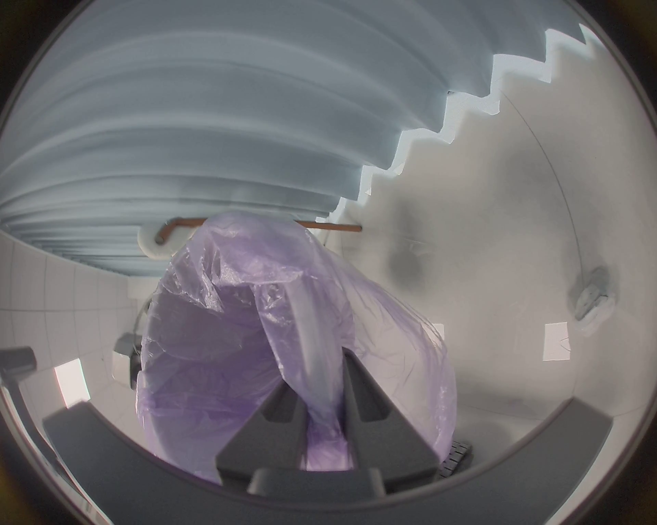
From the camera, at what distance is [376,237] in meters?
0.642

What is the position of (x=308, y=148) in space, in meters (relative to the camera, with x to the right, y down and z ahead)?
(-0.062, -0.372, 0.513)

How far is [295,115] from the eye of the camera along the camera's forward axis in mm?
337

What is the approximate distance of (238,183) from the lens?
575 millimetres

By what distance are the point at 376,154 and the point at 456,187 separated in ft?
0.879

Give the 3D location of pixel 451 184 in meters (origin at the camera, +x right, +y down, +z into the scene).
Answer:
(0.325, -0.210, 0.386)

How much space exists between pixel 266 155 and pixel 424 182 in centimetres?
48.7

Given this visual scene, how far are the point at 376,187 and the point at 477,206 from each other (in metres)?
0.383

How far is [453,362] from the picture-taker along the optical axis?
1.181 feet

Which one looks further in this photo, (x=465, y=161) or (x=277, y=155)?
(x=277, y=155)

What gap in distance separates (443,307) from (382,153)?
50.2 centimetres

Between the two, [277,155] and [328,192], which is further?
[328,192]

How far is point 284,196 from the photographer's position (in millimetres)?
695

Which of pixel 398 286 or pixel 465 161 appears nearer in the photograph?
pixel 465 161

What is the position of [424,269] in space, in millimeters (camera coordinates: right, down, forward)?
(270, 18, 460)

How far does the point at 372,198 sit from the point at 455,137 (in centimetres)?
36.8

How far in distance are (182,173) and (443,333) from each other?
0.869m

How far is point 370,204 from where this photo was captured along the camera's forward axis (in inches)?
26.55

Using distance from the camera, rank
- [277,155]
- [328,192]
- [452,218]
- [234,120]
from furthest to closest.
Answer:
[328,192] > [277,155] > [452,218] > [234,120]

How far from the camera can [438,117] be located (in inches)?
13.26

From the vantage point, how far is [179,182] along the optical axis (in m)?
0.490

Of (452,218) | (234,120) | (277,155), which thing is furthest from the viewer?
(277,155)

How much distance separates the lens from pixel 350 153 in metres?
0.477
